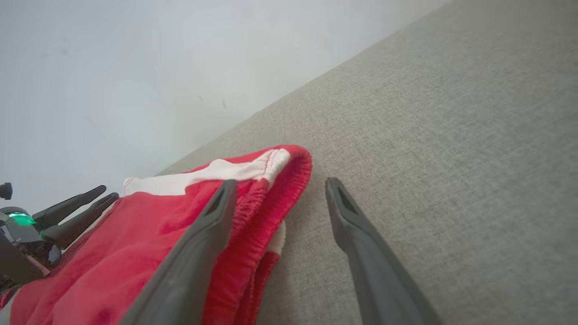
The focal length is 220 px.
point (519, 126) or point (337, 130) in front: point (519, 126)
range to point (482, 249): 8.3 cm
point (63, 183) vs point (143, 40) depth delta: 16.4 cm
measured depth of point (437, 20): 25.2 cm
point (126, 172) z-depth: 56.8 cm
